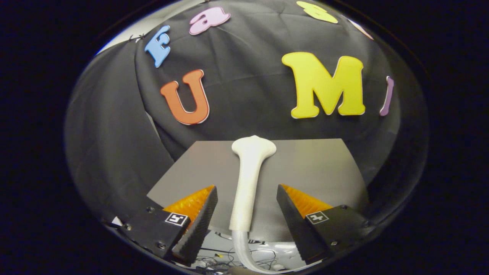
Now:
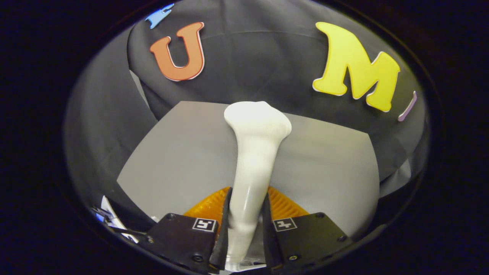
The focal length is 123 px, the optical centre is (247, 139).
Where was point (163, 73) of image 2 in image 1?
[175, 116]
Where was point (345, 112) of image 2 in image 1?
[327, 127]
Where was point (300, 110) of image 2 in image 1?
[290, 136]
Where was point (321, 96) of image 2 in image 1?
[302, 121]
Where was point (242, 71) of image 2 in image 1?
[238, 114]
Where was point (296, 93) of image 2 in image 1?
[282, 123]
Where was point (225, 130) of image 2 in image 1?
[234, 155]
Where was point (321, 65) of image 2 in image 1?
[294, 95]
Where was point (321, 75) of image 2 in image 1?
[295, 105]
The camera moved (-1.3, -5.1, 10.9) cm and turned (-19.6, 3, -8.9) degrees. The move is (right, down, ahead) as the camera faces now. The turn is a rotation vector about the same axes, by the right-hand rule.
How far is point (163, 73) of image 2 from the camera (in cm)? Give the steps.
In image 1: (175, 116)
Lens distortion: too large to triangulate
Depth by eye ≈ 33.7 cm
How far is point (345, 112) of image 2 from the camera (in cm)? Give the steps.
In image 1: (327, 127)
Lens distortion: too large to triangulate
Depth by eye ≈ 32.0 cm
